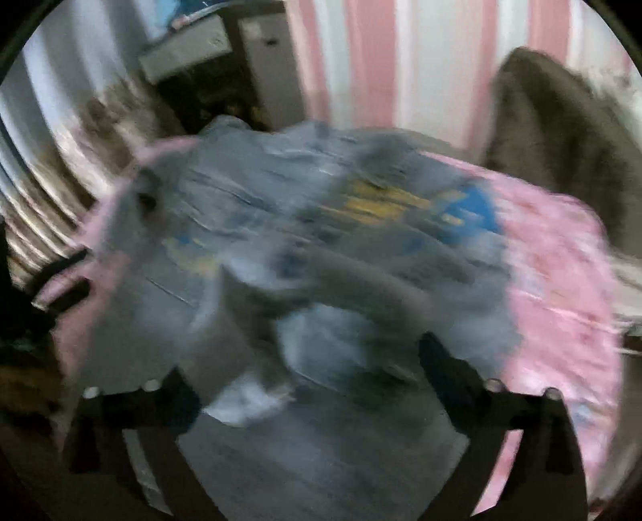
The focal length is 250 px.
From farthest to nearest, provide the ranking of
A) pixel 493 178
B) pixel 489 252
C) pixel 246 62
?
1. pixel 246 62
2. pixel 493 178
3. pixel 489 252

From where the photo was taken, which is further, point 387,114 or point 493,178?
point 387,114

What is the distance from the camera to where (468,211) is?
23.2 cm

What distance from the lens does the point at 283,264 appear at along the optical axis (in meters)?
0.220

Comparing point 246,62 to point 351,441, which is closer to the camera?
point 351,441

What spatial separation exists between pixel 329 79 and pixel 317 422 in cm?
89.1

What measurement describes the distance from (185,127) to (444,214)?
81.2 cm

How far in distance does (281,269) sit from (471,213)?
208 mm

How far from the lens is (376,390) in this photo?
165mm

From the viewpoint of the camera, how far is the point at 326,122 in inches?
32.31

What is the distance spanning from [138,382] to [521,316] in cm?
39.3

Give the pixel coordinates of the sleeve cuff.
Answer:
(257, 397)

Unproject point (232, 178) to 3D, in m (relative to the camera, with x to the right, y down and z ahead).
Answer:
(-0.109, -0.105, 0.277)

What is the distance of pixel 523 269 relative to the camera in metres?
0.203

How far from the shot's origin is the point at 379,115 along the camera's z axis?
0.718m

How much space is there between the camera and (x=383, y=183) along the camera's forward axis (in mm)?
270

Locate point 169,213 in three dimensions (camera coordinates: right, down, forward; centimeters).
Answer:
(-21.0, -7.0, 28.9)

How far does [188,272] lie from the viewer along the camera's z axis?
0.820ft
